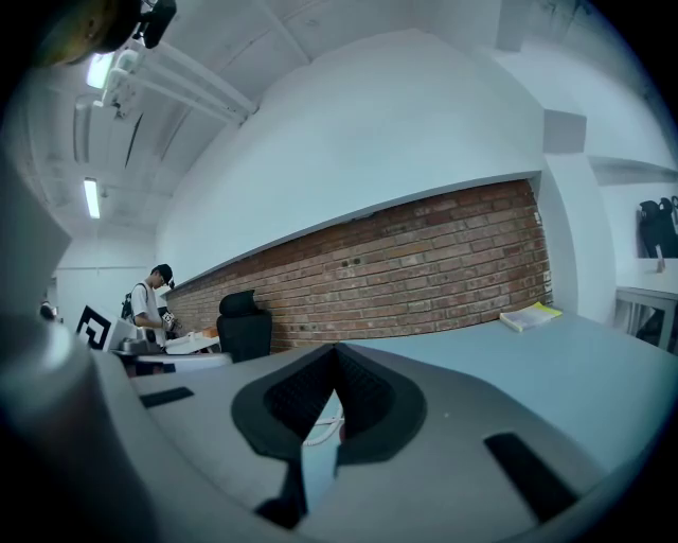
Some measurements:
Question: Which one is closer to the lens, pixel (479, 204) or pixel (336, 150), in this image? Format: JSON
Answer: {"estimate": "pixel (479, 204)"}

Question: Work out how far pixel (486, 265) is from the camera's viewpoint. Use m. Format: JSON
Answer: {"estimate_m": 0.613}

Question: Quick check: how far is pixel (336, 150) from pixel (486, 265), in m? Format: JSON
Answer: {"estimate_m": 0.974}

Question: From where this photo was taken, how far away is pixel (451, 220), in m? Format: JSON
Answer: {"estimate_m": 0.674}

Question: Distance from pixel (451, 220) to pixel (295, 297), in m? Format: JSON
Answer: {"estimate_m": 1.018}

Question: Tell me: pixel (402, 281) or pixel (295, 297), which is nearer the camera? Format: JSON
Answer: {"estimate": "pixel (402, 281)"}

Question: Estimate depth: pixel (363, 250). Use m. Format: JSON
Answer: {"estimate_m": 0.854}

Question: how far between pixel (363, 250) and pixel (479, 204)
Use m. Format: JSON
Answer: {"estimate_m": 0.652}

